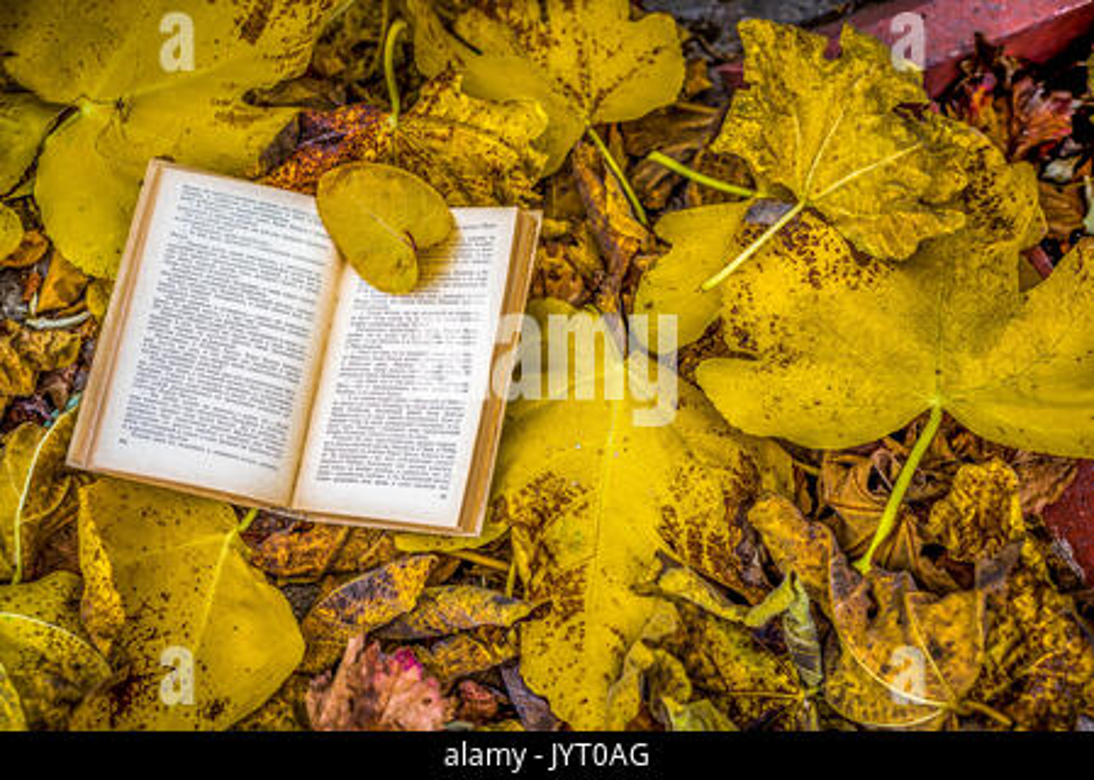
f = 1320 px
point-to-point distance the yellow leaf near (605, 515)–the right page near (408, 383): 0.126 m
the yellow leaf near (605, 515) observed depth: 0.686 m
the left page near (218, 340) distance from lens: 0.697 m
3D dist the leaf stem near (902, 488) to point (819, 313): 0.102 m
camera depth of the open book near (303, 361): 0.707 m
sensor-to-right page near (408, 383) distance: 0.702 m
